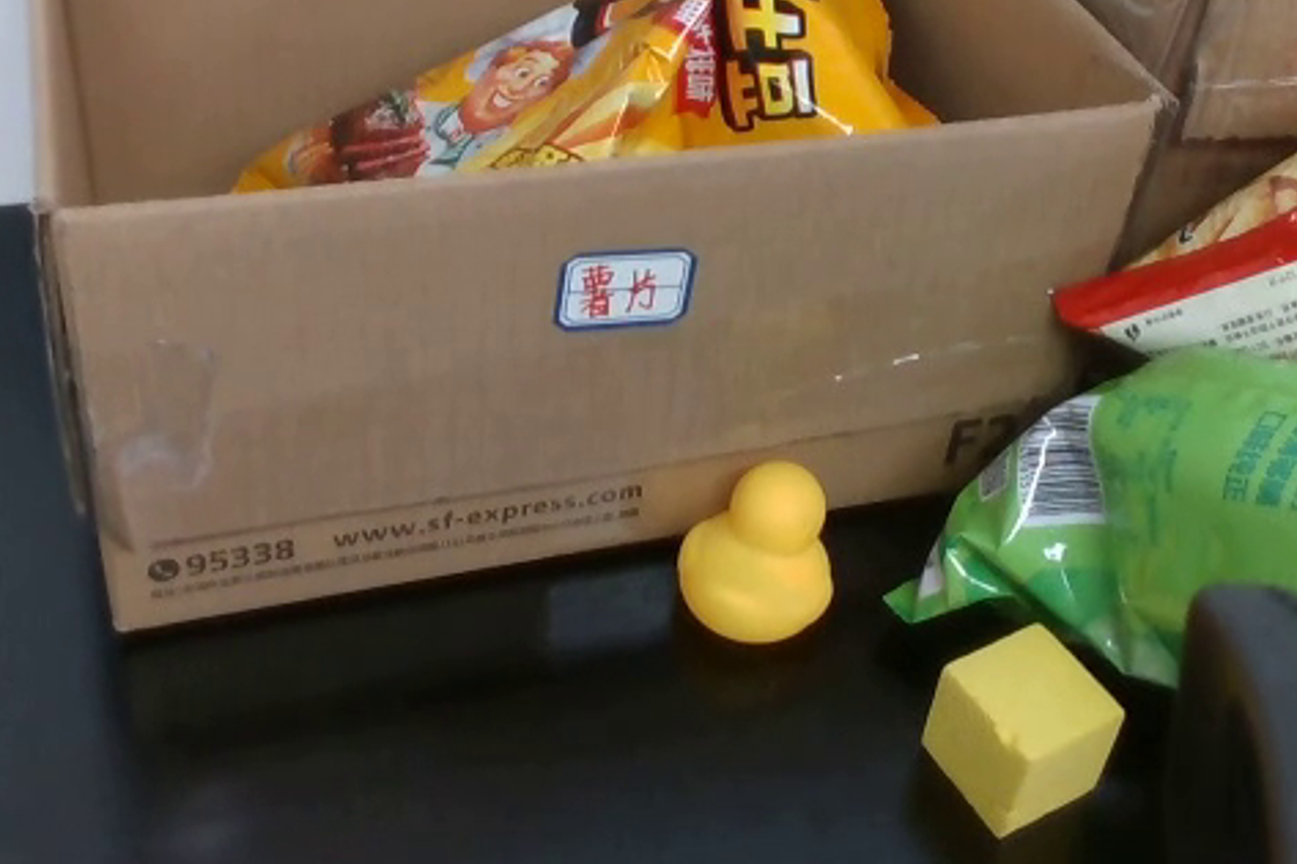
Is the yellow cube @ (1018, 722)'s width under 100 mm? Yes
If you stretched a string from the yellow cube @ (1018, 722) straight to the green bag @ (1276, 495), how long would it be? 93 mm
